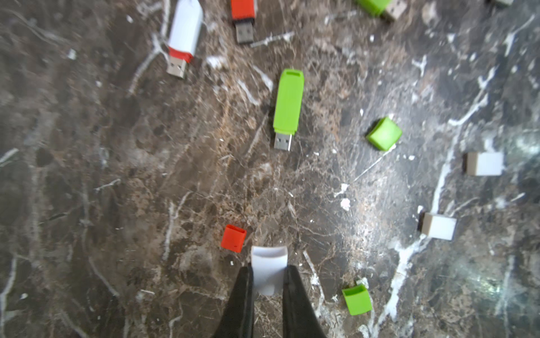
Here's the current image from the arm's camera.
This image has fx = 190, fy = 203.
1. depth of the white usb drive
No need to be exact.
Seen from the camera, the white usb drive lies at a depth of 14 centimeters.
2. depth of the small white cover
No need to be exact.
Seen from the camera, the small white cover lies at a depth of 9 centimeters.
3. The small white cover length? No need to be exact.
Along its longest axis, the small white cover measures 2 centimeters.
